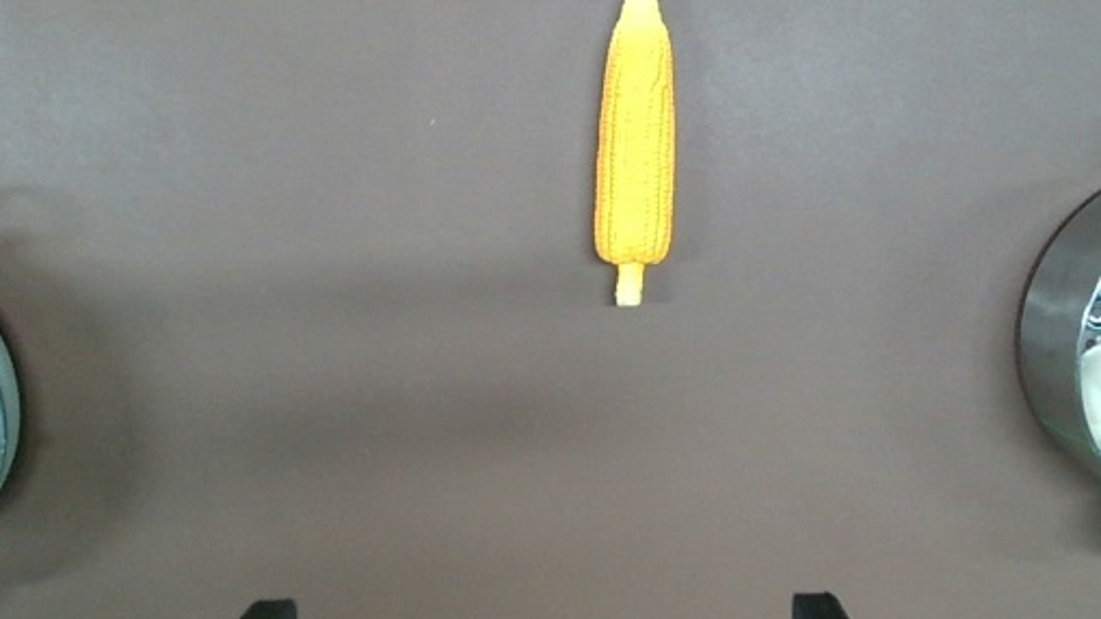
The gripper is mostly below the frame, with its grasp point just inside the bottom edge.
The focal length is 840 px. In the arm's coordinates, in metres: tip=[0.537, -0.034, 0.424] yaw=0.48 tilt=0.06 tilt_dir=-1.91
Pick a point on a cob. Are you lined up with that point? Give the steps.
Cob: pixel (634, 174)
Spot straight below the gripper: (611, 290)
Gap right in the picture ≈ 0.016 m
Gap up in the picture ≈ 0.081 m
Picture right, in the arm's axes = (cos(yaw), sin(yaw)) = (cos(0.48), sin(0.48)) = (0.887, 0.462)
Picture up, in the arm's axes = (-sin(yaw), cos(yaw)) = (-0.462, 0.887)
Move = gap right × picture right + gap up × picture up = 0.016 × (0.887, 0.462) + 0.081 × (-0.462, 0.887) = (-0.023, 0.079) m
Goal = tip + move = (0.537, -0.034) + (-0.023, 0.079) = (0.514, 0.045) m
Length of the move = √((-0.023)² + 0.079²) = 0.082 m
Lined up (within 0.02 m)? 0.082 ≥ 0.02, so no
